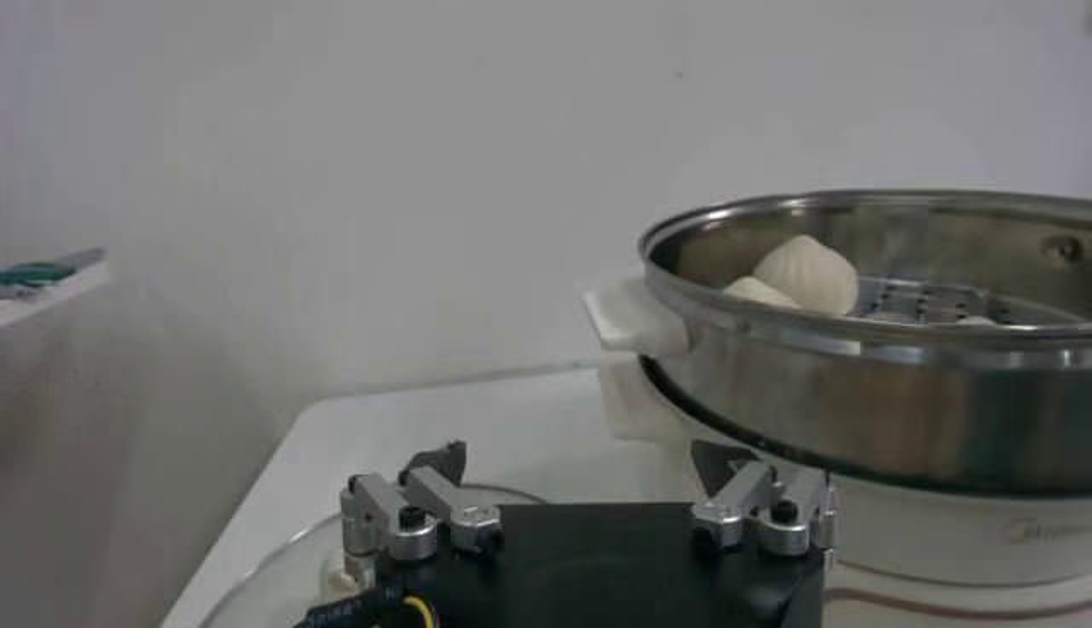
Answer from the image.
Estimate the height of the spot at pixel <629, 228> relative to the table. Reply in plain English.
Relative to the table, the height of the spot at pixel <629, 228> is 16.4 cm.
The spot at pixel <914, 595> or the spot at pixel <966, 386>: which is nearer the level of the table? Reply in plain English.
Of the spot at pixel <914, 595> and the spot at pixel <966, 386>, the spot at pixel <914, 595> is lower.
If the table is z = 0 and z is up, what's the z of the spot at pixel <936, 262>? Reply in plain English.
The spot at pixel <936, 262> is 16.9 cm above the table.
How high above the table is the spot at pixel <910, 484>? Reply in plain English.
Relative to the table, the height of the spot at pixel <910, 484> is 15.2 cm.
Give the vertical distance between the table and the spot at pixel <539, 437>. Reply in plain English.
The spot at pixel <539, 437> is 0.0 cm above the table.
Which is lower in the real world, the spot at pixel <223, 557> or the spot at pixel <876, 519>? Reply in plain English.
The one that's lower is the spot at pixel <223, 557>.
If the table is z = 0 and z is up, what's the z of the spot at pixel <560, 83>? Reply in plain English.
Relative to the table, the height of the spot at pixel <560, 83> is 32.3 cm.
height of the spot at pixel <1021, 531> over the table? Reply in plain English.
Relative to the table, the height of the spot at pixel <1021, 531> is 12.8 cm.
